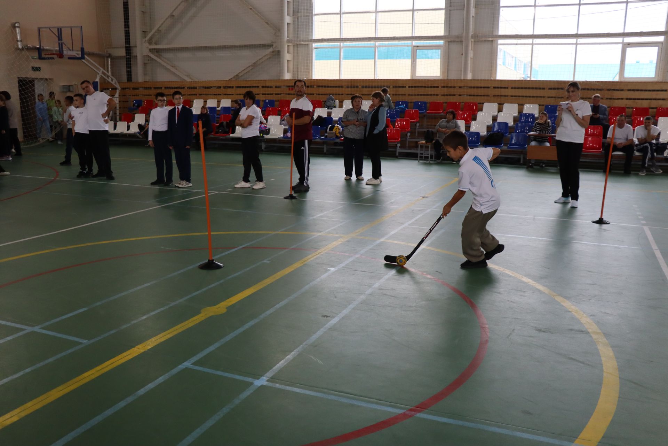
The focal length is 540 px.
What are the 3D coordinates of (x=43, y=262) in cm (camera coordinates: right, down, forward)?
(-305, 42, 569)

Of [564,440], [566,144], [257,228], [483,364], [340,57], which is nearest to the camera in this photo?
[564,440]

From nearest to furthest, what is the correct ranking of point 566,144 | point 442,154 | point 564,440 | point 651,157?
1. point 564,440
2. point 566,144
3. point 651,157
4. point 442,154

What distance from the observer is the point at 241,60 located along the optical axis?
23703 mm

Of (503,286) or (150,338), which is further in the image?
(503,286)

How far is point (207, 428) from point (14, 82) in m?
23.5

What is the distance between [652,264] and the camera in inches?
229

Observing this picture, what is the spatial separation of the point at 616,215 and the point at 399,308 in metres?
5.54

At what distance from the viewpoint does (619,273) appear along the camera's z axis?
5.52m

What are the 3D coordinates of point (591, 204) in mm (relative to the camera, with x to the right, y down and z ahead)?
(4437, -327, 9328)

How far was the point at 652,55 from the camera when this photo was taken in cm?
1906

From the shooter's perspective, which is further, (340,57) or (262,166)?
(340,57)

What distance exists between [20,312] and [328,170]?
32.2 feet

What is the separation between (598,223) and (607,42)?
14.8 meters

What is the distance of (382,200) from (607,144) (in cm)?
825

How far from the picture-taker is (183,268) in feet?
18.1

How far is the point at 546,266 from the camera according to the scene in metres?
5.73

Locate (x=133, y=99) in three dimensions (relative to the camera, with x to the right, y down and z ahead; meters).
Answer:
(-8.93, -5.48, 24.09)

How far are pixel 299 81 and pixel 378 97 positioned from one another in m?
1.73

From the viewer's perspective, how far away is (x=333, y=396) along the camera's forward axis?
313cm

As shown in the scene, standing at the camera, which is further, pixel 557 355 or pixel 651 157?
pixel 651 157

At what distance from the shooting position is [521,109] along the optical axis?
719 inches

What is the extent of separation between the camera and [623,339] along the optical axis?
12.9 feet
